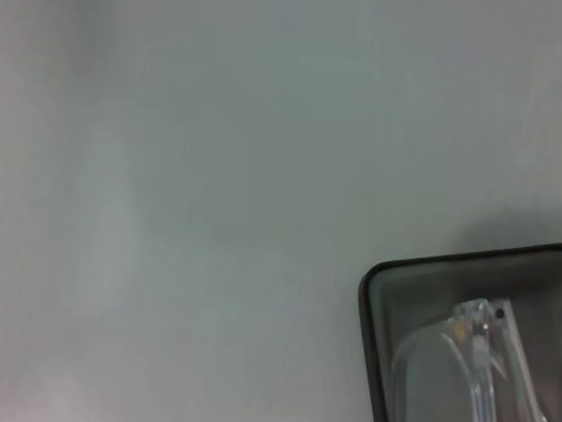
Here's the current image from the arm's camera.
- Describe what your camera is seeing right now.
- A plain, pale grey surface fills most of the view, with part of a dark-rimmed grey container holding a clear, shiny object in the lower right corner.
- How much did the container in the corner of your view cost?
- Can't tell from a photo.
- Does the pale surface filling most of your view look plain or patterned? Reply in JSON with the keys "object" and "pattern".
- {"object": "pale surface", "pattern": "plain"}
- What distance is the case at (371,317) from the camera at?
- Roughly 0.234 metres.
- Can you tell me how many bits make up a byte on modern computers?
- Eight bits.
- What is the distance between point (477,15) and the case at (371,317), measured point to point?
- Roughly 0.113 metres.
